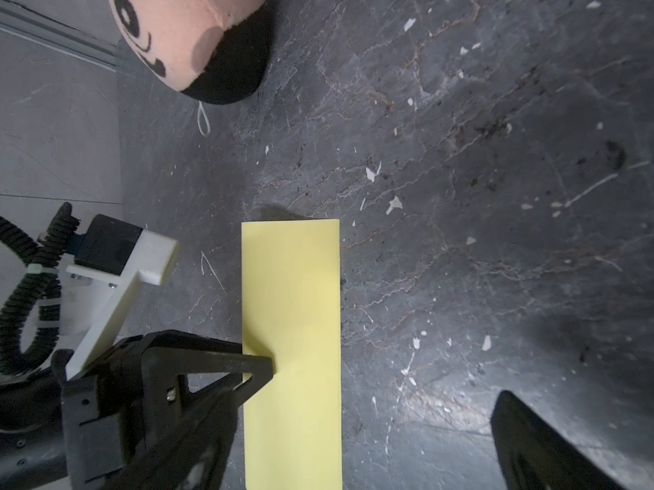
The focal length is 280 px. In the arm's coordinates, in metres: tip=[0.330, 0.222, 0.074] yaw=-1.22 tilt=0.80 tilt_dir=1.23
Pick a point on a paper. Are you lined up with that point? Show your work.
Paper: pixel (292, 339)
Where the gripper would land if lowered vertically: (436, 350)
Error right in the picture: about -0.111 m
Error up in the picture: about -0.014 m (measured parallel to the ground, though from here the point appears above the landing spot)
Picture right, in the arm's axes = (cos(yaw), sin(yaw)) = (cos(-1.22), sin(-1.22)) = (0.344, -0.939)
Picture up, in the arm's axes = (-sin(yaw), cos(yaw)) = (0.939, 0.344)
Move = error right * picture right + error up * picture up = -0.111 * (0.344, -0.939) + (-0.014) * (0.939, 0.344) = (-0.051, 0.099) m
Target = tip + move = (0.330, 0.222) + (-0.051, 0.099) = (0.279, 0.321) m
Length of the move = sqrt((-0.051)^2 + 0.099^2) = 0.111 m
Lined up (within 0.02 m)? 0.111 >= 0.02, so no
